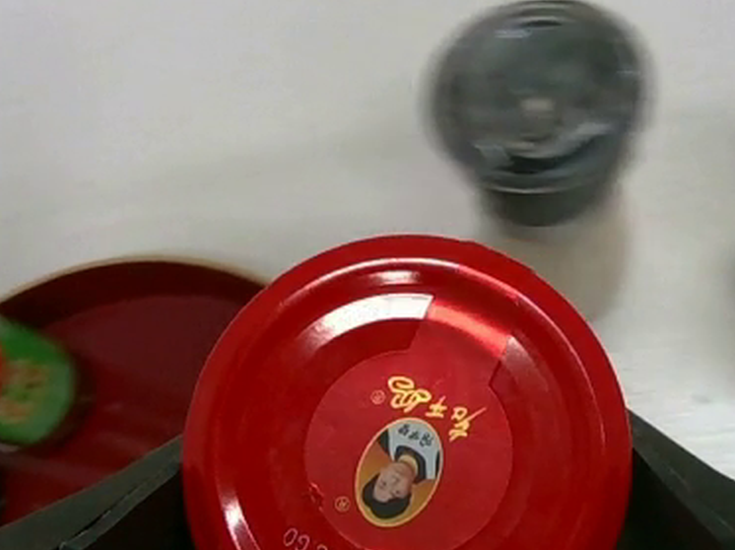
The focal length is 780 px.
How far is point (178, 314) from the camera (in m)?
0.36
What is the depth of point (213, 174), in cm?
38.6
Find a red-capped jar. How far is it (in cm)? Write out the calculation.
Location: (410, 440)
Edges: (184, 463), (629, 463)
Apparent size = 629 - 184 = 445 px
Actual size ≈ 6.3 cm
Distance = focal length * actual size / apparent size = 780 * 6.3 / 445 = 11.0 cm
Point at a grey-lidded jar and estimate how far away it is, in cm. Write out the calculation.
Location: (536, 93)
Edges: (480, 16), (610, 184)
Apparent size = sqrt((610 - 480)^2 + (184 - 16)^2) = 212 px
Actual size ≈ 6.2 cm
Distance = focal length * actual size / apparent size = 780 * 6.2 / 212 = 22.8 cm
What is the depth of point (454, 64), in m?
0.22
